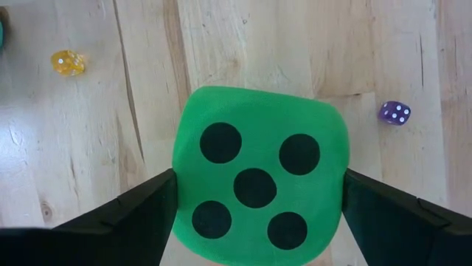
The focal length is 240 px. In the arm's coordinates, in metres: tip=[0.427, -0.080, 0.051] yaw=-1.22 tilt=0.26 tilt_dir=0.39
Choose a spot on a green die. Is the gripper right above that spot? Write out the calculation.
Green die: at (259, 174)
Where the gripper would land: (260, 176)
Gap right in the image ≈ -0.001 m
Gap up in the image ≈ 0.004 m
Image right, in the arm's axes = (cos(yaw), sin(yaw)) = (cos(-1.22), sin(-1.22)) = (0.344, -0.939)
Image up, in the arm's axes = (-sin(yaw), cos(yaw)) = (0.939, 0.344)
Move = gap right * image right + gap up * image up = -0.001 * (0.344, -0.939) + 0.004 * (0.939, 0.344) = (0.003, 0.002) m
Goal = tip + move = (0.427, -0.080) + (0.003, 0.002) = (0.430, -0.078) m
Distance to move = sqrt(0.003^2 + 0.002^2) = 0.004 m
Lined up (within 0.02 m)? 0.004 < 0.02, so yes
